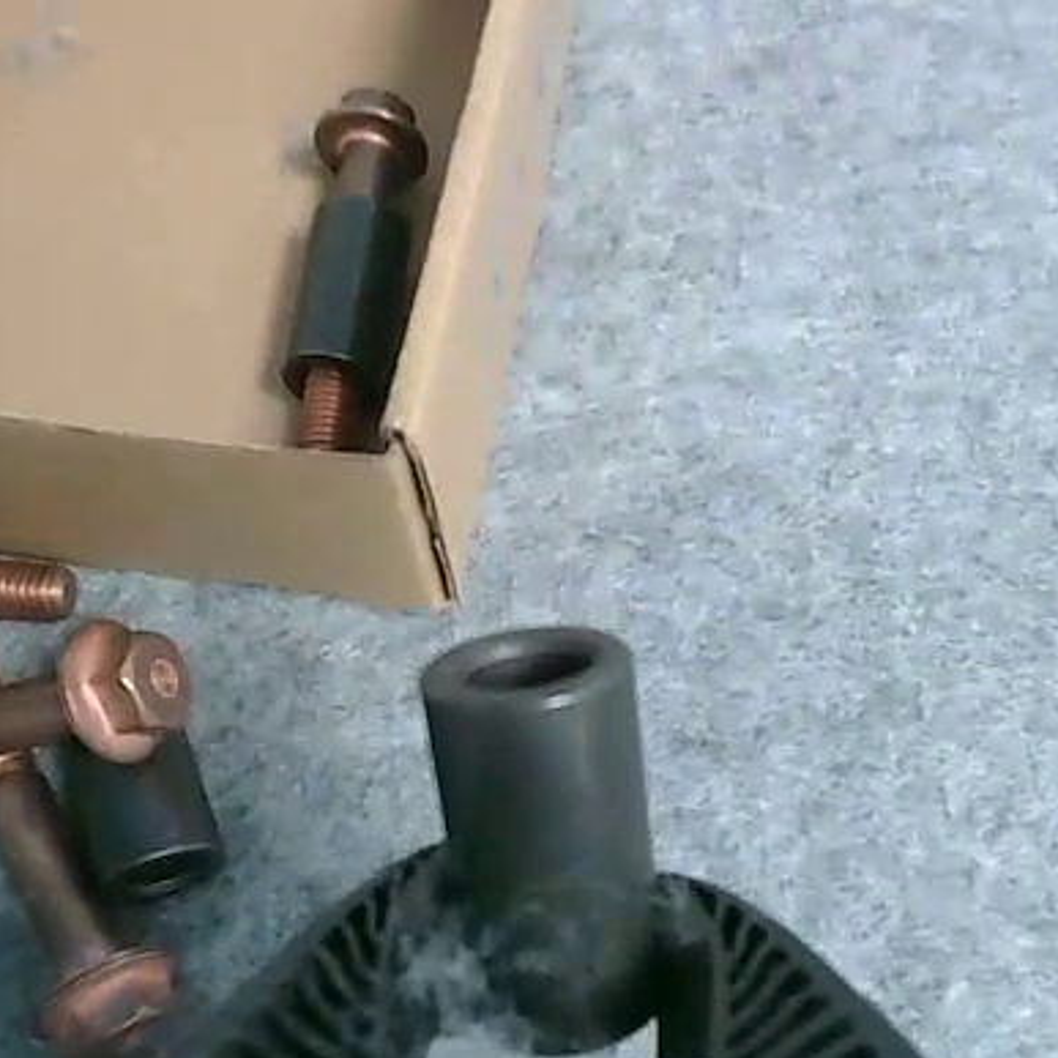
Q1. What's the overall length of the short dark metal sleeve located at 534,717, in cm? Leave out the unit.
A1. 3.9

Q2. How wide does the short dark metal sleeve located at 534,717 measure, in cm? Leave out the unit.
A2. 1.8

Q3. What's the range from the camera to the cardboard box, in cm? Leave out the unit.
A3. 23.2

